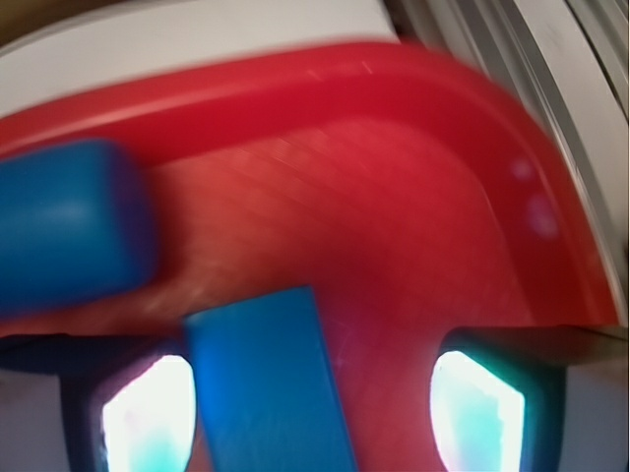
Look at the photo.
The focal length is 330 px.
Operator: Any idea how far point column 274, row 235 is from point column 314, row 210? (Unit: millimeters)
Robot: Close to 16 mm.
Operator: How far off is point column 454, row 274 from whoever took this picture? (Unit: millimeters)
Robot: I'd estimate 108 mm.
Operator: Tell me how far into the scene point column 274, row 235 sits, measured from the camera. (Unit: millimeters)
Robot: It's 104 mm away.
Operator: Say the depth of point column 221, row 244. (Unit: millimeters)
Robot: It's about 101 mm away.
